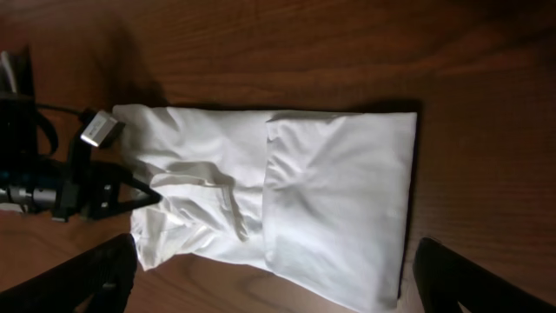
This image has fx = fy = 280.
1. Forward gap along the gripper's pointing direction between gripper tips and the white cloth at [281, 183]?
About 18.6 centimeters, forward only.
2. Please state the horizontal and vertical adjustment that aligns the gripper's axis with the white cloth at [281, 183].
Move 0.5 centimeters to the right and 7.8 centimeters down.
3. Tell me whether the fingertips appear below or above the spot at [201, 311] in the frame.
In the frame, the fingertips are above the spot at [201, 311].
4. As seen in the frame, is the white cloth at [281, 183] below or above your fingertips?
In the frame, the white cloth at [281, 183] is above the fingertips.
